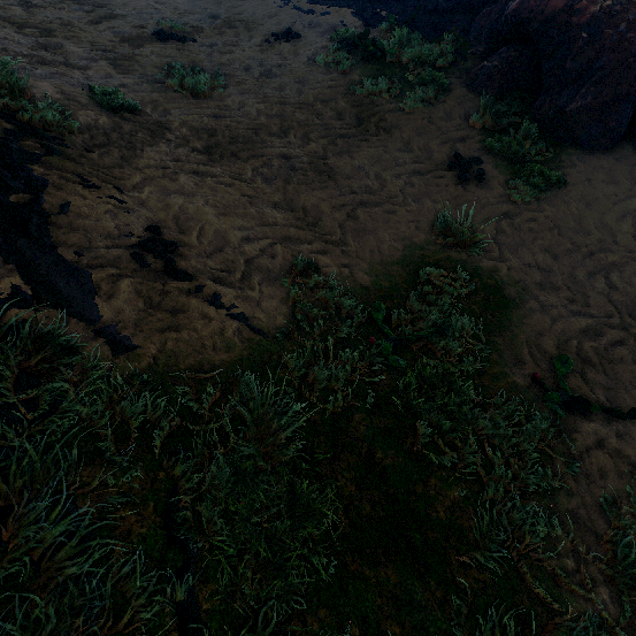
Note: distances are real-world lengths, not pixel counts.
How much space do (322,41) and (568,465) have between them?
9.55 meters

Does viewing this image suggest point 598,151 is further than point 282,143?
Yes

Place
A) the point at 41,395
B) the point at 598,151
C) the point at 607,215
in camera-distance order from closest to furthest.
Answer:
the point at 41,395 < the point at 607,215 < the point at 598,151

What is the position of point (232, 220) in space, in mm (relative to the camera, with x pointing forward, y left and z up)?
(3547, 813, 953)

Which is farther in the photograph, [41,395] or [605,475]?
[605,475]

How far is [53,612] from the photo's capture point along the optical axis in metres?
1.12

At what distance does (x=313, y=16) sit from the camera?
9.20m

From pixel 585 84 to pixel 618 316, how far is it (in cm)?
416

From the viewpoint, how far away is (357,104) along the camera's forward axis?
21.6 ft

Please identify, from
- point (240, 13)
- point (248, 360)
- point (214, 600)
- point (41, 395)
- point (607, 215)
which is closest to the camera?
point (214, 600)

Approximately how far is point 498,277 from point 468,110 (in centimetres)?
425

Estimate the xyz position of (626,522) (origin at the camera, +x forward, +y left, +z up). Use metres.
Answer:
(2.34, -1.99, -1.31)

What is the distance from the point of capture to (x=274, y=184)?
174 inches

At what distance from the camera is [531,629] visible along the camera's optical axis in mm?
1799

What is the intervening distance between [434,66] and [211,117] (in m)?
5.03

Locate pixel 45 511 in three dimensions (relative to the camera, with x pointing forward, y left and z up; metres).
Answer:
(1.25, 0.86, -0.61)

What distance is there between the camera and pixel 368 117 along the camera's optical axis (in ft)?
20.6

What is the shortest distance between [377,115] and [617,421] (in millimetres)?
5754

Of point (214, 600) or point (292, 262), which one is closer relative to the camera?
point (214, 600)

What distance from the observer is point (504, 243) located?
4452 millimetres

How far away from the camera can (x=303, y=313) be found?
2867mm

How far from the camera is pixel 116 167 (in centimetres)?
350

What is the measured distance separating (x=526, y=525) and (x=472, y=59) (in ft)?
28.3
